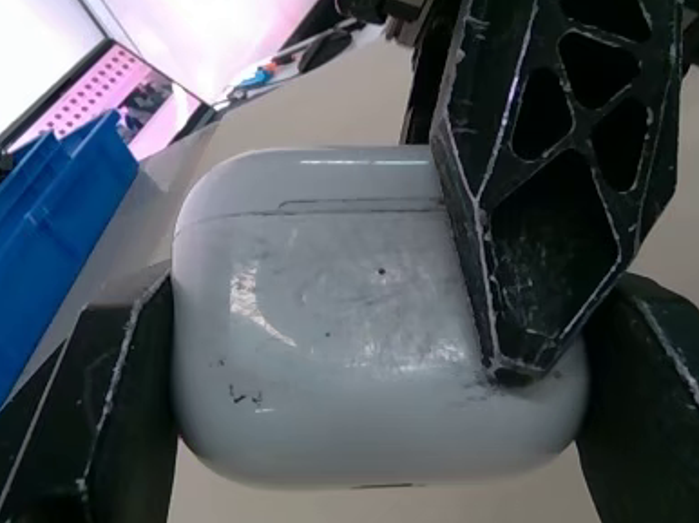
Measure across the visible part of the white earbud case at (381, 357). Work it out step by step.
True size ≈ 4.1 cm
Edge pixels: (381, 147), (381, 485)
Size in pixels = 485 − 147 = 338 px
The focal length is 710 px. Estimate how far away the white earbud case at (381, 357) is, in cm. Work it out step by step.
Distance = focal length × true size ÷ size in pixels = 710 × 4.1 ÷ 338 = 8.6 cm
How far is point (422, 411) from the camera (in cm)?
7.7
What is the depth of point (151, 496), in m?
0.077
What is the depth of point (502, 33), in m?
0.083
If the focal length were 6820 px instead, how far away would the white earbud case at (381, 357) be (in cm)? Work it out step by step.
Distance = focal length × true size ÷ size in pixels = 6820 × 4.1 ÷ 338 = 82.7 cm
